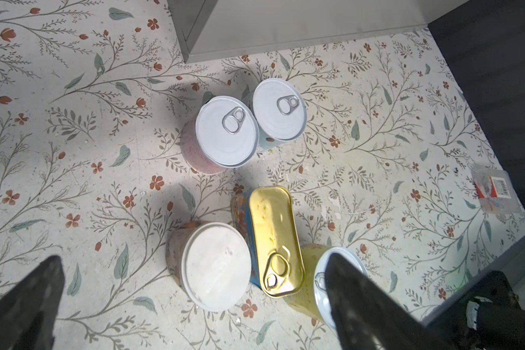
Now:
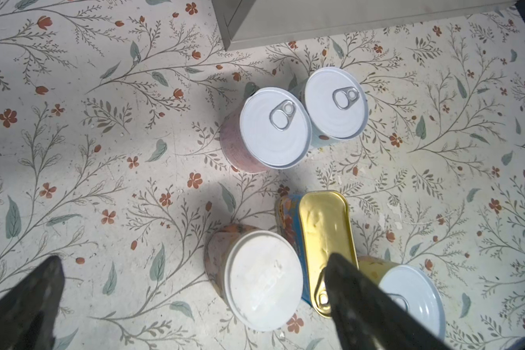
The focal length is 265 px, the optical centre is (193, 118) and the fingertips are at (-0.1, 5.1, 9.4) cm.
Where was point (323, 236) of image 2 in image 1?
[270, 226]
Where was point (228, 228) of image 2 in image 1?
[188, 225]
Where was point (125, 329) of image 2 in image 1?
[90, 328]
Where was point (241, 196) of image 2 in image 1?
[200, 195]
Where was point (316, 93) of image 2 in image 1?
[263, 101]
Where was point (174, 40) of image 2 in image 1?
[136, 53]
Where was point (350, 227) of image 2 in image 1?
[294, 218]
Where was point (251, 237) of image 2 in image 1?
[205, 229]
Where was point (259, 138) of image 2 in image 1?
[213, 141]
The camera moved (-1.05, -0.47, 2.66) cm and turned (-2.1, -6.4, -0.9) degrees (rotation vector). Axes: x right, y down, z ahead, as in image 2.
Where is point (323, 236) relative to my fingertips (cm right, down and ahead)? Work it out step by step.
In image 1: (270, 226)
Lens distortion: small
Without the rotation = (270, 226) rotated by (2.1, 6.4, 0.9) degrees = (300, 220)
Parallax in x = 300 - 323 = -23 px
Pixels from centre = 300 - 193 = 107 px
Depth = (focal length · move right - pixels from centre · move ahead) / parallax = (265 · (-1.05) - 107 · 2.66) / (-23) = (-278.25 - 284.62) / (-23) = -562.87 / (-23) = 24.5 cm
Right of the camera ≈ 12.1 cm
Down from the camera ≈ 10.3 cm
From the fingertips = (right, down, depth) - fingertips = (12.1, 10.3, 24.5) - (-0.1, 5.1, 9.4) = (12.2, 5.2, 15.1) cm
Between the fingers? no
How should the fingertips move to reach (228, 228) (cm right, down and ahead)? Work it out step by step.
In image 1: (188, 225)
Lens distortion: small
Without the rotation = (188, 225) rotated by (2.1, 6.4, 0.9) degrees = (216, 214)
Parallax in y = 214 - 228 = -14 px
Pixels from centre = 214 - 118 = 96 px
Depth = (focal length · move down - pixels from centre · move ahead) / parallax = (265 · (-0.47) - 96 · 2.66) / (-14) = (-124.55 - 255.36) / (-14) = -379.91 / (-14) = 27.1 cm
Right of the camera ≈ 3.7 cm
Down from the camera ≈ 10.6 cm
From the fingertips = (right, down, depth) - fingertips = (3.7, 10.6, 27.1) - (-0.1, 5.1, 9.4) = (3.8, 5.5, 17.7) cm
Between the fingers? no
